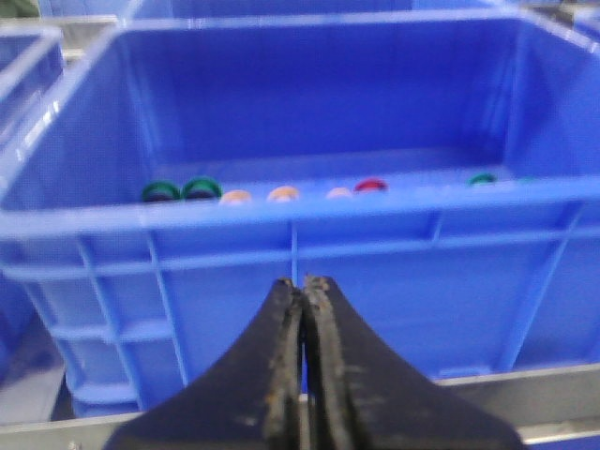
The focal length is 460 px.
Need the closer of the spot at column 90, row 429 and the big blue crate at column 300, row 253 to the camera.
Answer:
The big blue crate at column 300, row 253
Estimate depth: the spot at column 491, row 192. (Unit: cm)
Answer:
21.6cm
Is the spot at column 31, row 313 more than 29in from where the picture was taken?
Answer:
No
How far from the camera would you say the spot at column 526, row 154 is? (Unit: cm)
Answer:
48.7cm
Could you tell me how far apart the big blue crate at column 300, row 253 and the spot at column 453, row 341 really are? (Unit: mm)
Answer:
131mm
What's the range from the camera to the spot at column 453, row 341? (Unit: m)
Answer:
0.285m
